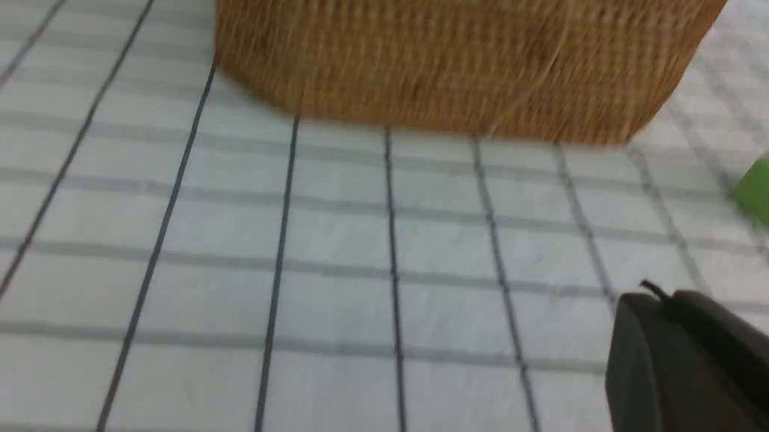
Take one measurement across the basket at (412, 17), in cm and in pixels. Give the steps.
Actual span ≈ 25.3 cm
Opposite edges: (217, 5), (705, 33)
Span in the image = √((705 − 217)² + (33 − 5)²) = 489 px
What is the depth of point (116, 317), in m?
0.24
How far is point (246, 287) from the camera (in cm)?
26.4
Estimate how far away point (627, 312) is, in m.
0.11
